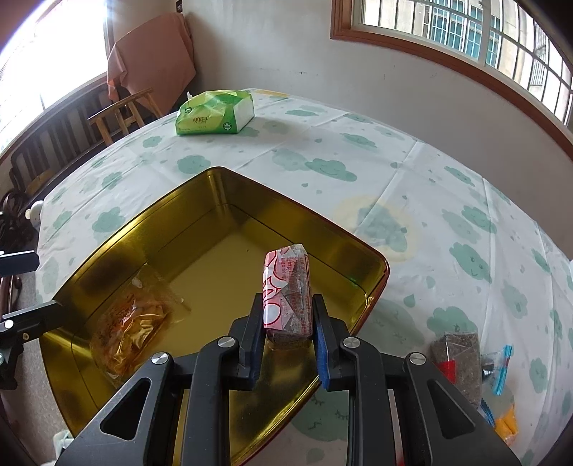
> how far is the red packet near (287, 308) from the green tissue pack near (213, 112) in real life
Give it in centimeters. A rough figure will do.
36
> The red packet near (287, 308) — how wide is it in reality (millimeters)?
23
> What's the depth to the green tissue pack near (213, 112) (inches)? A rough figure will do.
13
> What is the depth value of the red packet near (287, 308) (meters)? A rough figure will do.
0.10
